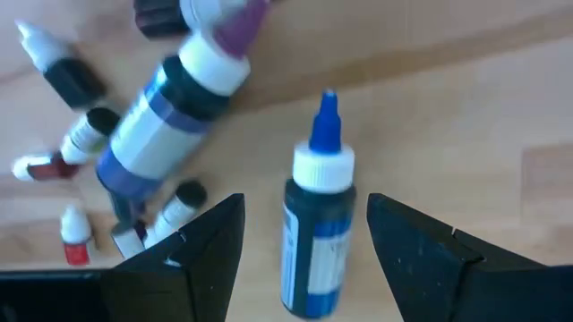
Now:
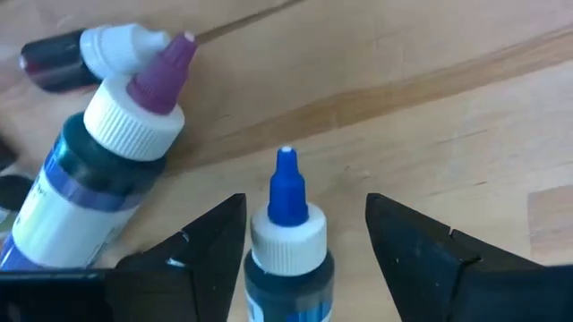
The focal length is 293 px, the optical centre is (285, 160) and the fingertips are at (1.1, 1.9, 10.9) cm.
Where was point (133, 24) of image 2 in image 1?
out of view
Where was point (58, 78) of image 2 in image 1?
[159, 25]
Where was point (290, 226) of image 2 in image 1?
[326, 154]
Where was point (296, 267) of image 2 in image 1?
[327, 186]
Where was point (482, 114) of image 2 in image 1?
[489, 79]
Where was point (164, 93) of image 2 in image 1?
[239, 43]
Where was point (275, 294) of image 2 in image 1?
[308, 204]
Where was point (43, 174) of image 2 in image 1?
[144, 99]
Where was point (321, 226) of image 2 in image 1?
[350, 161]
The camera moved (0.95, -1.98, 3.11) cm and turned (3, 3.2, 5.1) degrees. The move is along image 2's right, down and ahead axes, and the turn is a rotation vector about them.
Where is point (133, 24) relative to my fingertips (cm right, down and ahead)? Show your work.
In image 1: out of view, so can't triangulate
Estimated depth ≈ 9.6 cm
Right of the camera = (x - centre x) × depth / focal length = (133 - 285) × 9.6 / 293 = -5.0 cm
Down from the camera = (y - centre y) × depth / focal length = (24 - 160) × 9.6 / 293 = -4.5 cm
From the fingertips = (right, down, depth) - fingertips = (-5.0, -4.5, 9.6) - (1.1, 1.9, 10.9) = (-6.1, -6.4, -1.3) cm
If I closed now, would that point be between the fingertips? no
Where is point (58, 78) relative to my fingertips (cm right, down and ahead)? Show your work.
In image 1: (159, 25)
Lens distortion: small
With the camera's turn undone = (159, 25) rotated by (-3, -3.2, -5.1) degrees = (131, 52)
Parallax in x = 131 - 58 = 73 px
Pixels from centre = 131 - 285 = -154 px
Depth = (focal length × move right - pixels from centre × move ahead) / parallax = (293 × 0.95 - (-154) × 3.11) / 73 = (278.35 - (-478.94)) / 73 = 757.29 / 73 = 10.4 cm
Right of the camera ≈ -8.2 cm
Down from the camera ≈ -3.0 cm
From the fingertips = (right, down, depth) - fingertips = (-8.2, -3.0, 10.4) - (1.1, 1.9, 10.9) = (-9.3, -4.9, -0.5) cm
If I closed now, would that point be between the fingertips? no
